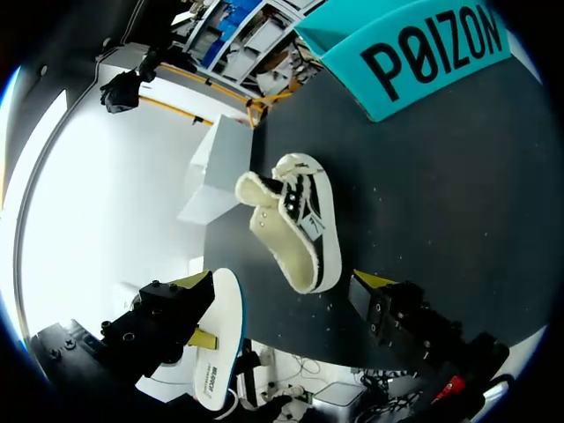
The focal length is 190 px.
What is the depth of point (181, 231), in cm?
142.6
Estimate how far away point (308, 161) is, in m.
0.326
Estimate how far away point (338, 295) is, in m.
0.252
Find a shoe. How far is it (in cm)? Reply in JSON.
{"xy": [295, 212], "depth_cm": 25.4}
